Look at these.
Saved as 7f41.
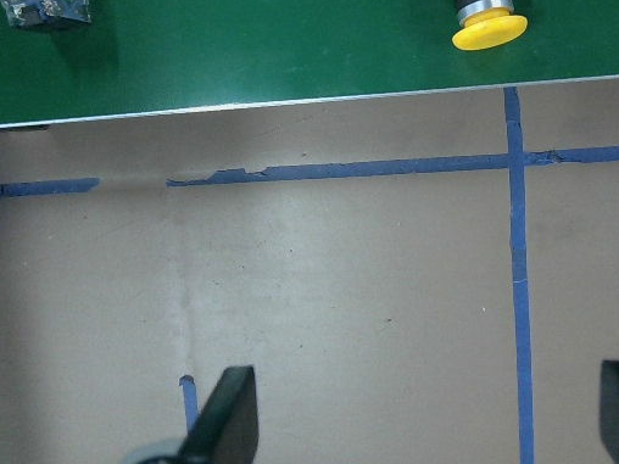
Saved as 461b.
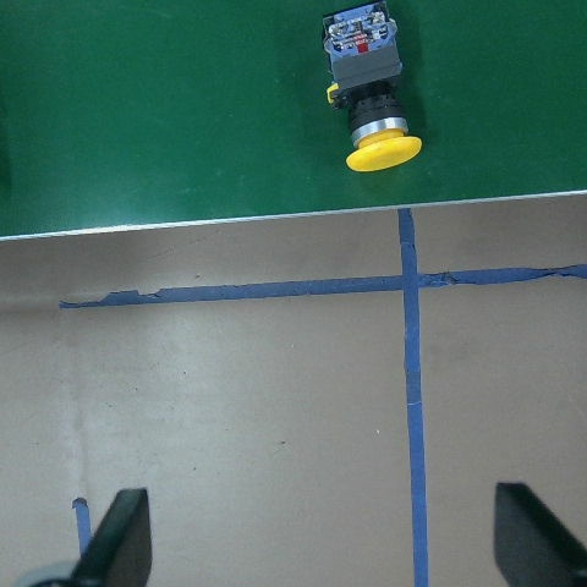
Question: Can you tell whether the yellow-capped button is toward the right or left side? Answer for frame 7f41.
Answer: Right

